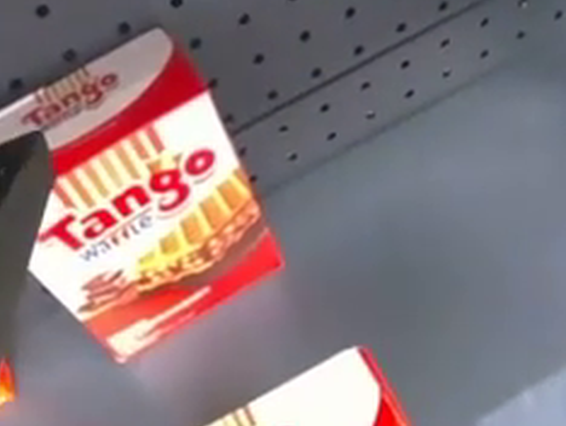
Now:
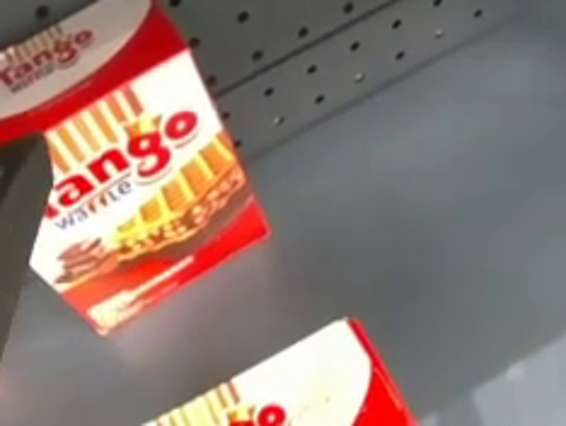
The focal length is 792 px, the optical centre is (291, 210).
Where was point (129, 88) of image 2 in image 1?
[151, 127]
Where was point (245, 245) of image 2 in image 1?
[259, 277]
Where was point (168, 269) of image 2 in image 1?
[185, 300]
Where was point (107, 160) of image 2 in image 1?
[130, 196]
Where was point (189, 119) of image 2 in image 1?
[208, 157]
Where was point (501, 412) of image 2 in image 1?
out of view
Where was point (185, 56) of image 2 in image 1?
[204, 97]
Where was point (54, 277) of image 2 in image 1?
[77, 306]
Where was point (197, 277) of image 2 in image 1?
[213, 306]
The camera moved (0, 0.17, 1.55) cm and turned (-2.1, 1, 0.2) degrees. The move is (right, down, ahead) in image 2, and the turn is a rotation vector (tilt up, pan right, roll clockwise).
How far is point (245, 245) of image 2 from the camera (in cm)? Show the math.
In image 1: (259, 277)
Lens distortion: small
Corrected for the turn = (259, 277) rotated by (2.1, -1, -0.2) degrees = (245, 248)
Disparity in y = 248 - 245 = 3 px, too small to triangulate
Estimated depth ~ 40.3 cm
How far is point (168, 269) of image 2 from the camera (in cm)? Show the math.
In image 1: (185, 300)
Lens distortion: small
Corrected for the turn = (185, 300) rotated by (2.1, -1, -0.2) degrees = (172, 271)
Disparity in x = 172 - 168 = 4 px, too small to triangulate
Estimated depth ~ 38.4 cm
